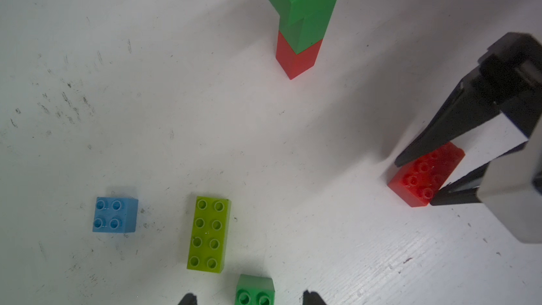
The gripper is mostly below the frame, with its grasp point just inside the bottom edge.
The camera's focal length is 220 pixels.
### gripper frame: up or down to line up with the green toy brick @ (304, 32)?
up

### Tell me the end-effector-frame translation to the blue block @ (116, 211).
12.8 cm left, 2.9 cm down and 10.9 cm forward

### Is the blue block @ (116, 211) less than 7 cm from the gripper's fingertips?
no

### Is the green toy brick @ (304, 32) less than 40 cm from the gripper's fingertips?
yes

